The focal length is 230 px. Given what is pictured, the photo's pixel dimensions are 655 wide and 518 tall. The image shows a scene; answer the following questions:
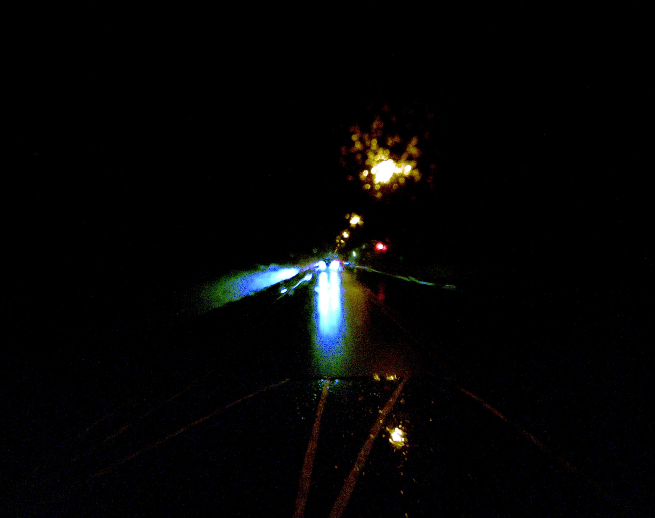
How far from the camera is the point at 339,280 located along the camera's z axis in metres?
17.7

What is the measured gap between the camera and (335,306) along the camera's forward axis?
814cm

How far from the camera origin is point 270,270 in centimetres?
1309

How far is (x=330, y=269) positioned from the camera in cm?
2957

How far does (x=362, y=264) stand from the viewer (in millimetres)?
50214

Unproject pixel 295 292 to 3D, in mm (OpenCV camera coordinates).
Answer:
(-1798, 1620, 12308)

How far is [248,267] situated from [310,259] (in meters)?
29.2

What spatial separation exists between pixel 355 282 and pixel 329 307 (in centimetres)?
828

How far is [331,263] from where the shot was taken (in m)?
29.7

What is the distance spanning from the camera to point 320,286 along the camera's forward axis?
47.9 ft

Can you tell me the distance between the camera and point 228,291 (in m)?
7.77

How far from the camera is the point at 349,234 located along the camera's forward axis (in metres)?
32.2

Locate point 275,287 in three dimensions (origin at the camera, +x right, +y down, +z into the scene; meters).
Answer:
(-3.02, 1.46, 13.11)

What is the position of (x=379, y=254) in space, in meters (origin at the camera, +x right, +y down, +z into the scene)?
(7.21, -1.04, 32.51)
